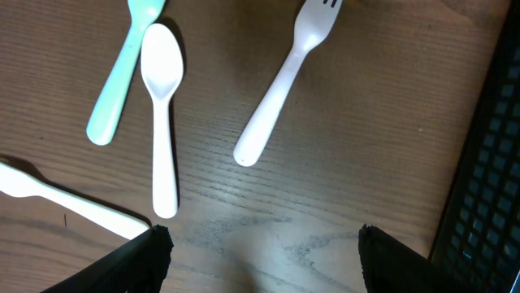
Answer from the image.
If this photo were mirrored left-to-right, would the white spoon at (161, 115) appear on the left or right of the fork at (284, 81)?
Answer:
Right.
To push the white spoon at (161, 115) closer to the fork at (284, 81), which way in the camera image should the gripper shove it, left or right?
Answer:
Right.
